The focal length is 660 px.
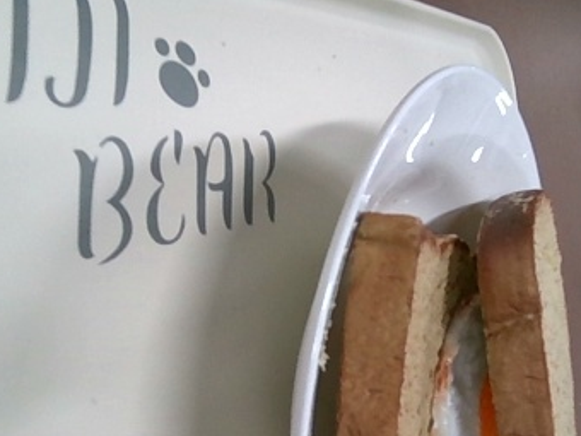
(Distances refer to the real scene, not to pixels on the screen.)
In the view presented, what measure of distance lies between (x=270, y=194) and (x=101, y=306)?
7.5 cm

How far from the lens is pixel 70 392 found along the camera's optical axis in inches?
5.98

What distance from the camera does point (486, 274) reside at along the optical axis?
0.206 m

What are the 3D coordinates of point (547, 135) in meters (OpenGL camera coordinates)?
(0.196, 0.062, -0.501)

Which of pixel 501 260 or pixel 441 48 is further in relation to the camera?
pixel 441 48

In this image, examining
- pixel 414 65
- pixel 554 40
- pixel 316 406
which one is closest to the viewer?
pixel 316 406

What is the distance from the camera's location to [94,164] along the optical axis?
0.168m

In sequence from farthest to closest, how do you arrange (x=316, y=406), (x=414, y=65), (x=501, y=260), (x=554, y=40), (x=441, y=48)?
(x=554, y=40), (x=441, y=48), (x=414, y=65), (x=501, y=260), (x=316, y=406)

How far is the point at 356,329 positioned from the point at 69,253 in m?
0.071

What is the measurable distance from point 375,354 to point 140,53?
0.101 metres

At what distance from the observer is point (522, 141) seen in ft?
0.809

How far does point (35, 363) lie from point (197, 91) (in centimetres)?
9.2

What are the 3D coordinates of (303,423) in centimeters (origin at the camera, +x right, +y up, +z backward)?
(0.3, -4.5, -14.1)

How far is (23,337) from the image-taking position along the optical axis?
0.145 metres

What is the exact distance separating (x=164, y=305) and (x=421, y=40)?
20.8 cm

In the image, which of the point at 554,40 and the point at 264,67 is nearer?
the point at 264,67

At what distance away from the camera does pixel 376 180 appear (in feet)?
0.578

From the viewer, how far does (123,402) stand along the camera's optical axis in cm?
16.3

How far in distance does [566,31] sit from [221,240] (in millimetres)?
501

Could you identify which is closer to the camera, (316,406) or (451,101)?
(316,406)

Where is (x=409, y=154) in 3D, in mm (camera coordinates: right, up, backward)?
(36, 19, -203)

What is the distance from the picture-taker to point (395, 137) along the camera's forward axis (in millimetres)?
172

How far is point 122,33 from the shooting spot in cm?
18.1
